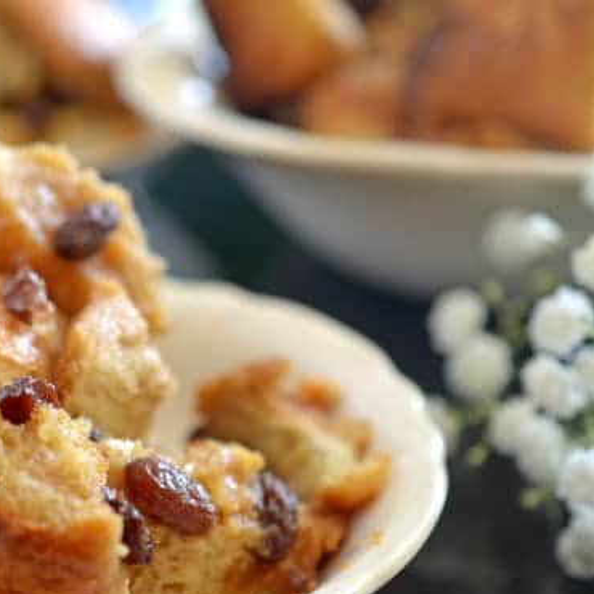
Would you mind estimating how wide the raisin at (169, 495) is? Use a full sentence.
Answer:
To grasp the raisin at (169, 495), the gripper must open about 1 cm.
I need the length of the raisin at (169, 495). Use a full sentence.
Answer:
The length of the raisin at (169, 495) is about 2 cm.
